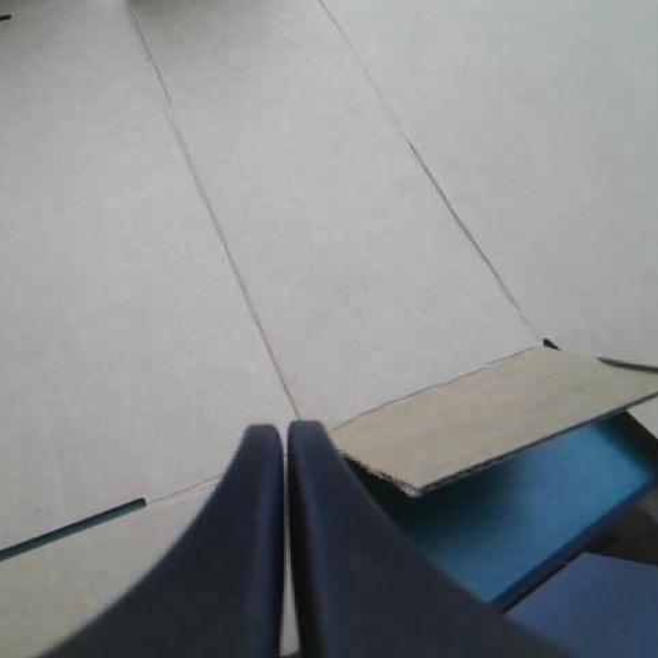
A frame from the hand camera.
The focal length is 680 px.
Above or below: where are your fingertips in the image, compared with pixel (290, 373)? below
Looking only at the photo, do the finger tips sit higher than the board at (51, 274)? no
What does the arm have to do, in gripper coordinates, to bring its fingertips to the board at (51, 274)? left: 95 millimeters; down: 21 millimeters; forward: 169 millimeters
